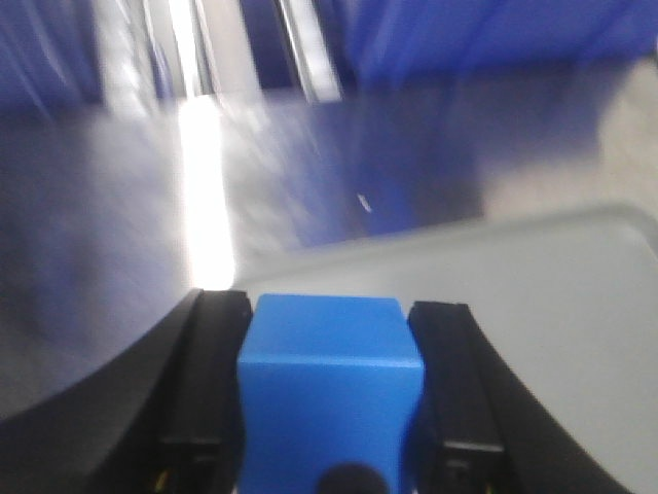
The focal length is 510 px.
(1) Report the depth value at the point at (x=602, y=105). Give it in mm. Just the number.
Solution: 470
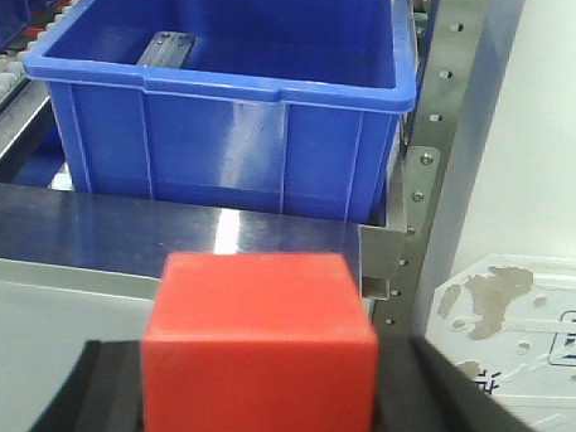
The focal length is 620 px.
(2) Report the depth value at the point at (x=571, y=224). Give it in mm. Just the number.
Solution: 841
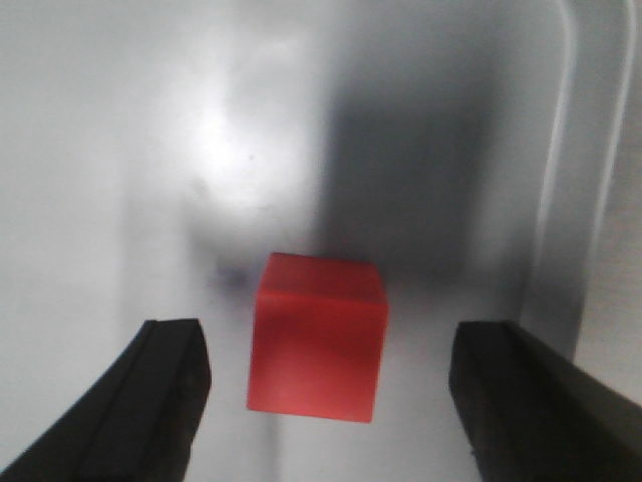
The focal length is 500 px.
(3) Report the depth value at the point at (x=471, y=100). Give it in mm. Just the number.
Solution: 154
